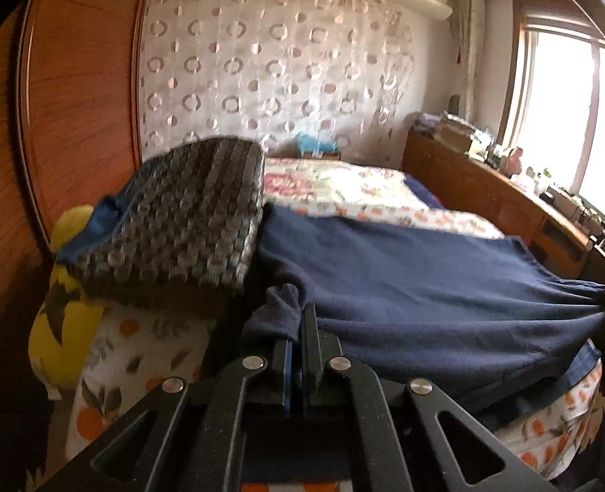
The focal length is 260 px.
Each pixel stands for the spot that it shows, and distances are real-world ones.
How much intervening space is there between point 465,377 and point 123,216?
0.35 metres

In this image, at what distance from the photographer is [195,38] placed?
134.9 centimetres

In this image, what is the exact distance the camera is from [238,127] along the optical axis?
1.84 meters

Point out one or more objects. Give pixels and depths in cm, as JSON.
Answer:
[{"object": "navy garment", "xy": [430, 286], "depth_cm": 27.9}]

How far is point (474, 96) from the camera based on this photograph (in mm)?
1609

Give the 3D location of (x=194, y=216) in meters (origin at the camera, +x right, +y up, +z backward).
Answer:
(-0.110, 0.030, -0.248)

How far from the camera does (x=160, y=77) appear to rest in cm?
146.2

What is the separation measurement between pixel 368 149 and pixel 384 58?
84.1cm

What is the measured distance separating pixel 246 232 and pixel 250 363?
0.17m

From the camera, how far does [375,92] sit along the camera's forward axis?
1.83 meters

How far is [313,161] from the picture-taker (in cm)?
147.1

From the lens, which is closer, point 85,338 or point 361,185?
point 85,338

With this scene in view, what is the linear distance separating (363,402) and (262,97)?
2083mm

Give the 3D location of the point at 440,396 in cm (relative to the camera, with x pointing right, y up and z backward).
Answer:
(4.2, -4.5, -6.0)

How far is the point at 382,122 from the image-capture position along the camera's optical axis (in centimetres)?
199.3

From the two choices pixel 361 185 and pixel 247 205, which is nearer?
pixel 247 205

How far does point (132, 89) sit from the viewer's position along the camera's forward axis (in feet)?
2.61

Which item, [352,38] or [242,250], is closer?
[242,250]
